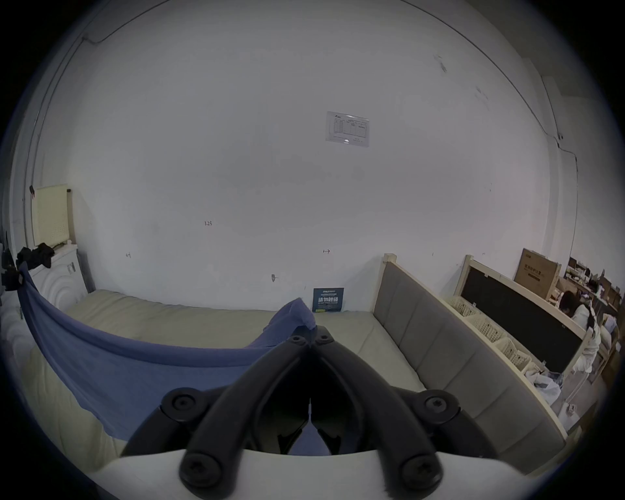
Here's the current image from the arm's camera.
distance camera to pixel (x=284, y=290)	99.8 cm.
measured distance pixel (x=215, y=281) to pixel (x=318, y=278)	58.0 cm.
pixel (x=449, y=381) range from camera	37.8 cm.
depth gap pixel (x=205, y=229) vs pixel (x=418, y=353)	27.5 cm.
